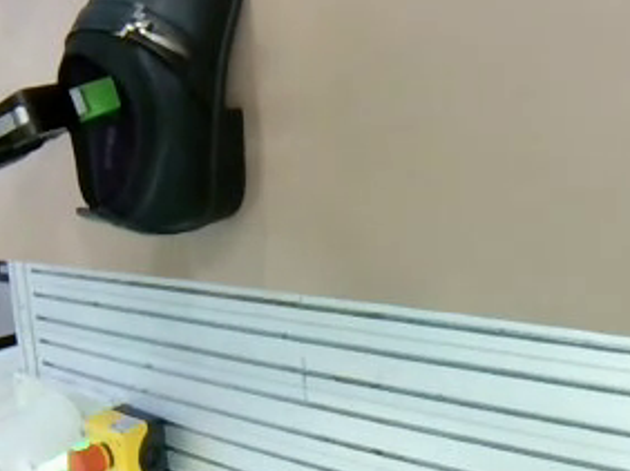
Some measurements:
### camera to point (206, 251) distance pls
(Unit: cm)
56.4

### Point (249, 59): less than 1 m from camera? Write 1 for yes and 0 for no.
1

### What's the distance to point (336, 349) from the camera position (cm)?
68.2

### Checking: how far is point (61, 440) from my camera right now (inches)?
36.1

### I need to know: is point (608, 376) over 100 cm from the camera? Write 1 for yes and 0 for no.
0

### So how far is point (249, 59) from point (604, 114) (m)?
0.236

